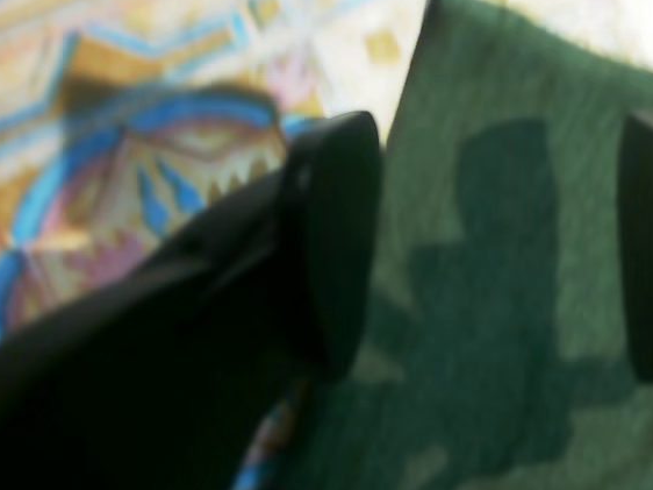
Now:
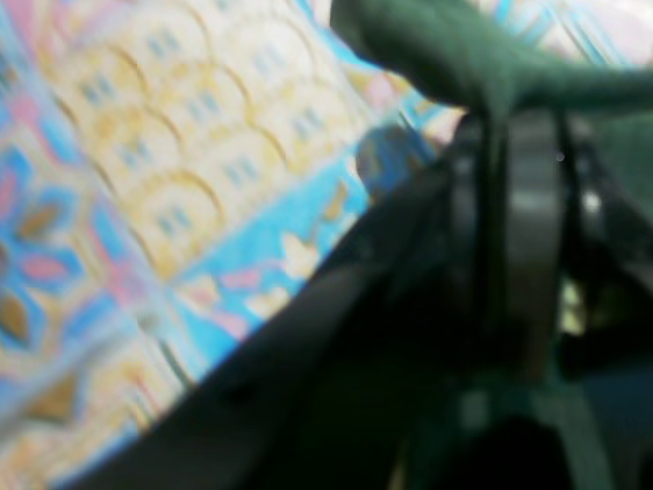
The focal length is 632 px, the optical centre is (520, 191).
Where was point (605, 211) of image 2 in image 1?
on the gripper
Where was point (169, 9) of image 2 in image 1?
out of view
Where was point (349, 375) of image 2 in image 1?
on the gripper
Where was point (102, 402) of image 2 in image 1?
out of view
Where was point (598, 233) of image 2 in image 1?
on the gripper
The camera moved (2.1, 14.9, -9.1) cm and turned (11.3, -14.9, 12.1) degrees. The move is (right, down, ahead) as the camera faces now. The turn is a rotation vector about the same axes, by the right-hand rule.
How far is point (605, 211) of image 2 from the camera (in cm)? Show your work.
In image 1: it moves with the camera, so can't triangulate
Estimated depth ≈ 9.4 cm
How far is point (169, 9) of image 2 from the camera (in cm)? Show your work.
In image 1: out of view, so can't triangulate
Estimated depth ≈ 24.0 cm
